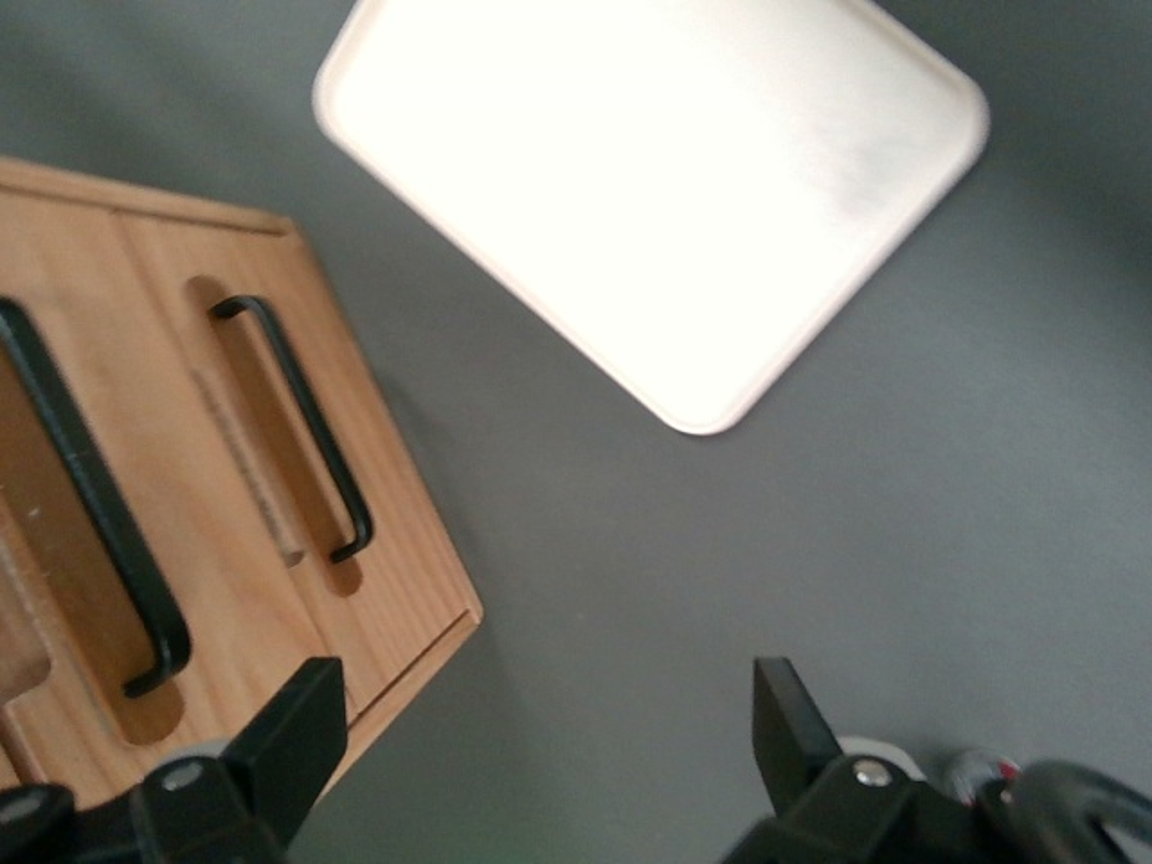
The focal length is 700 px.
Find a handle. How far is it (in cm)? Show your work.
Location: (146, 585)
Endpoints: (45, 347), (163, 681)
Size in pixels = √((163 − 45)² + (681 − 347)²) = 354 px
Real size ≈ 13.9 cm
Depth = focal length × real size / size in pixels = 700 × 13.9 / 354 = 27.5 cm
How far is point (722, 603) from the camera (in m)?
0.503
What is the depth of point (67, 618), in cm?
26.5
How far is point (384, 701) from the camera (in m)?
0.413
